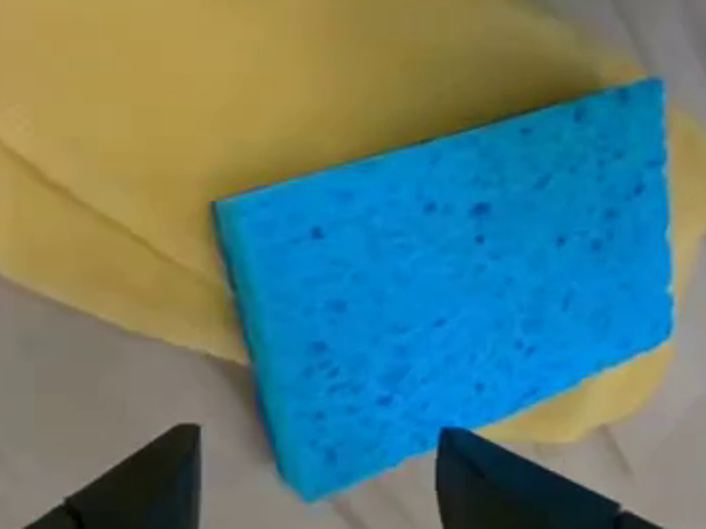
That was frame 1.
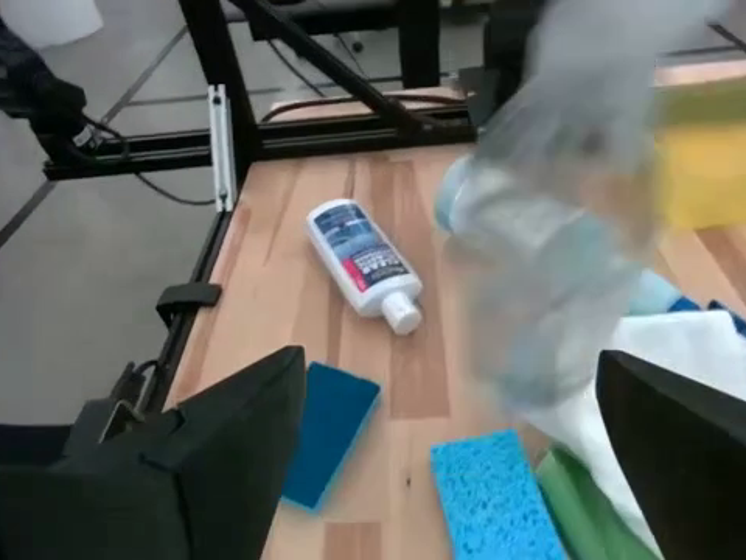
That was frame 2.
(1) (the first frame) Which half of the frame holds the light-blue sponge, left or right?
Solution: right
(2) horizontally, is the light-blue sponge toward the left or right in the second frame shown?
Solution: right
